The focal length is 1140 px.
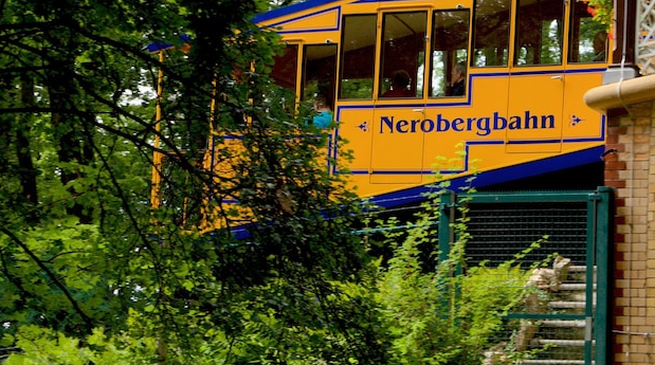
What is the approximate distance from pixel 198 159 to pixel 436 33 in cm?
901

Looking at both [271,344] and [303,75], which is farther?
[303,75]

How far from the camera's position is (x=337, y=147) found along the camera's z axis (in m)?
6.63

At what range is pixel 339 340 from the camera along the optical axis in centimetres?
650

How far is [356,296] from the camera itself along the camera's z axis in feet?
21.6

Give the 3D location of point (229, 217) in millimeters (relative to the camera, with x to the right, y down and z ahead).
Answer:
(-524, 187, 6120)

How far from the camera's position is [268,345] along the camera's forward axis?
253 inches

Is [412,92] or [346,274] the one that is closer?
[346,274]

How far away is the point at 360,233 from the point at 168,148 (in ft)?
5.28

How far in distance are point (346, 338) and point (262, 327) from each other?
0.47m

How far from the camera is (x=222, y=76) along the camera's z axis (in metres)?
5.96

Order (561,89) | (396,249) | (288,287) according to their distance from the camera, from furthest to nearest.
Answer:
(561,89) → (396,249) → (288,287)

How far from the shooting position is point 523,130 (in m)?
14.0

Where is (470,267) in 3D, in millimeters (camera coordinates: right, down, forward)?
(1343, 796, 10715)

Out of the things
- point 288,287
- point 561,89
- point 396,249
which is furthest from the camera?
point 561,89

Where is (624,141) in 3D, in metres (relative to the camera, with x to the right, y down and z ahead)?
(2.51, -0.35, 9.61)

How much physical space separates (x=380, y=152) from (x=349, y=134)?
1.52ft

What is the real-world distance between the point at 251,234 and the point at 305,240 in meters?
0.30

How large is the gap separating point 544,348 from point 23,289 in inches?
201

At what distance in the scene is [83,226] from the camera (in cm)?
691

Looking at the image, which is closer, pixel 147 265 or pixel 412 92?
pixel 147 265

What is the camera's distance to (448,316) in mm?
9777

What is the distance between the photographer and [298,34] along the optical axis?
15.6m
